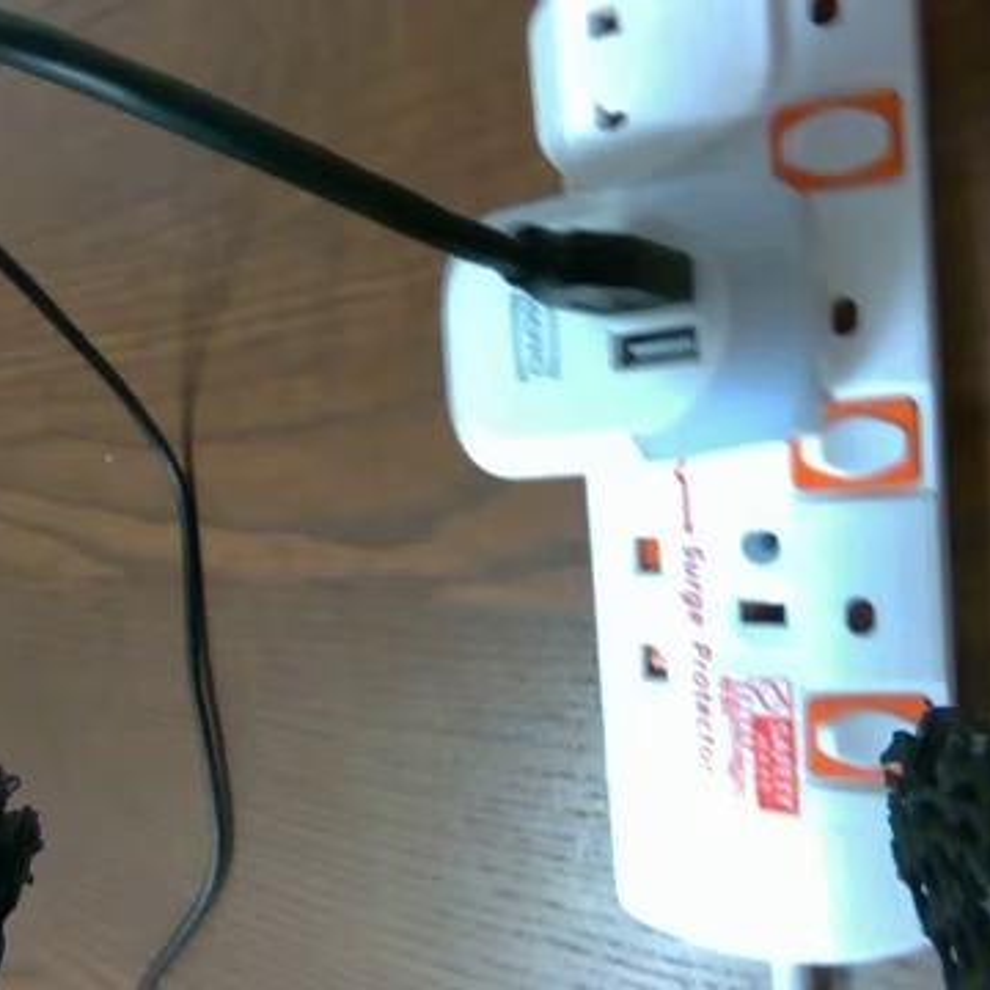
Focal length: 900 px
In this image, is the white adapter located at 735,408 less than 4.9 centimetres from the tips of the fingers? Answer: no
